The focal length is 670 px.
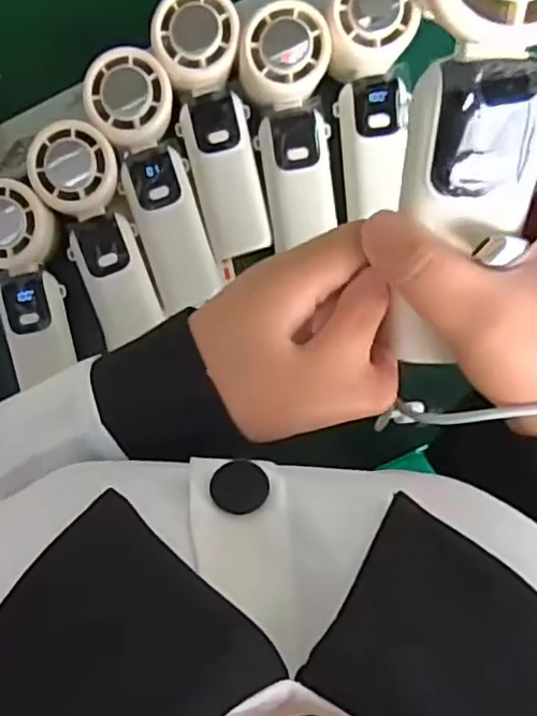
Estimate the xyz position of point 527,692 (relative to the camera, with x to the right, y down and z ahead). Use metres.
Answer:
(0.060, 0.079, 0.161)

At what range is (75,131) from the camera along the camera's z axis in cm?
42.2

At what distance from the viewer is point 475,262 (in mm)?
239

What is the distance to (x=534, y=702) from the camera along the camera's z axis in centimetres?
16.0

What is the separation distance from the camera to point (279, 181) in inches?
17.97

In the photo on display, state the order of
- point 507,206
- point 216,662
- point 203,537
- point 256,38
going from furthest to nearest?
point 256,38 → point 507,206 → point 203,537 → point 216,662

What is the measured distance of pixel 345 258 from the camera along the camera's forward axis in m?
0.266

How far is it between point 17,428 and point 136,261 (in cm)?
21.5

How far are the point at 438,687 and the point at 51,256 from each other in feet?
1.219

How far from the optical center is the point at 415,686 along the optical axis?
15.6cm

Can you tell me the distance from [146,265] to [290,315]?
0.224 meters

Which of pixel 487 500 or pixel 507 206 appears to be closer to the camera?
pixel 487 500

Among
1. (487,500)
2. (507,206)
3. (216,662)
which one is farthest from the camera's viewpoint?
(507,206)

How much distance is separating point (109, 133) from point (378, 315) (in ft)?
0.837

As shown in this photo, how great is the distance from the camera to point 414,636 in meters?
0.166

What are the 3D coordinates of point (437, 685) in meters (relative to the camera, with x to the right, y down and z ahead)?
(0.038, 0.077, 0.157)

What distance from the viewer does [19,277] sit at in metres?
0.431

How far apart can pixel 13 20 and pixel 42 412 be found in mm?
381

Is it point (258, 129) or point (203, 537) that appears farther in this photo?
point (258, 129)

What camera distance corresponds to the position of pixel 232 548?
20.0cm

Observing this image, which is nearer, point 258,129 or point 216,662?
point 216,662

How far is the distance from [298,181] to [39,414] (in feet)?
0.857

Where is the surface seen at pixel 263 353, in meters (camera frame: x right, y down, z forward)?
(-0.003, -0.001, 0.247)
